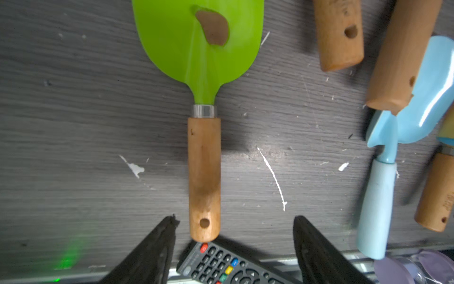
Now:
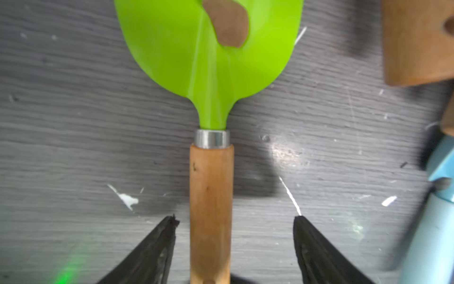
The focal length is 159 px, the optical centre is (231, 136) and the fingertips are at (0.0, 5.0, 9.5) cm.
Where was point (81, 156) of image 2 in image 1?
[99, 130]
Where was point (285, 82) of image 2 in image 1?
[257, 71]
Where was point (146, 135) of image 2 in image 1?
[152, 113]
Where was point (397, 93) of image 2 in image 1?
[338, 80]
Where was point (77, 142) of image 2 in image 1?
[96, 119]
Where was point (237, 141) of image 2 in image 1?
[223, 117]
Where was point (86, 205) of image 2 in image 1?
[100, 174]
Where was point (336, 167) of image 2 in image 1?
[300, 139]
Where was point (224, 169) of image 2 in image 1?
[214, 133]
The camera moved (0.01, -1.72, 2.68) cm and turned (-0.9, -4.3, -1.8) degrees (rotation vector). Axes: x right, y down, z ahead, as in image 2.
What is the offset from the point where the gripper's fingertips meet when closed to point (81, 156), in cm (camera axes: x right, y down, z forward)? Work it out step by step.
Same point in image 1: (99, 130)
Lens distortion: small
Corrected for the turn = (99, 130) rotated by (0.9, 4.3, 1.8) degrees = (118, 124)
Parallax in x = 118 - 81 = 37 px
Pixels from centre = 118 - 231 = -113 px
Depth = (focal length × move right - pixels from centre × move ahead) / parallax = (159 × 0.01 - (-113) × 2.68) / 37 = (1.59 - (-302.84)) / 37 = 304.43 / 37 = 8.2 cm
Right of the camera = (x - centre x) × depth / focal length = (81 - 231) × 8.2 / 159 = -7.7 cm
Down from the camera = (y - centre y) × depth / focal length = (156 - 136) × 8.2 / 159 = 1.0 cm
From the fingertips = (right, down, depth) - fingertips = (-7.7, 1.0, 8.2) - (0.0, 5.0, 9.5) = (-7.7, -4.0, -1.3) cm
Would the fingertips close on that exact spot? no
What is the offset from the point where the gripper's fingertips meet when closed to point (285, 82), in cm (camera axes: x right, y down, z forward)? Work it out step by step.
Same point in image 1: (257, 71)
Lens distortion: small, but non-square pixels can throw off triangulation
Estimated depth ≈ 8.0 cm
Right of the camera = (x - centre x) × depth / focal length = (285 - 231) × 8.0 / 159 = 2.7 cm
Down from the camera = (y - centre y) × depth / focal length = (82 - 136) × 8.0 / 159 = -2.7 cm
From the fingertips = (right, down, depth) - fingertips = (2.7, -2.7, 8.0) - (0.0, 5.0, 9.5) = (2.7, -7.7, -1.5) cm
Would the fingertips close on that exact spot? no
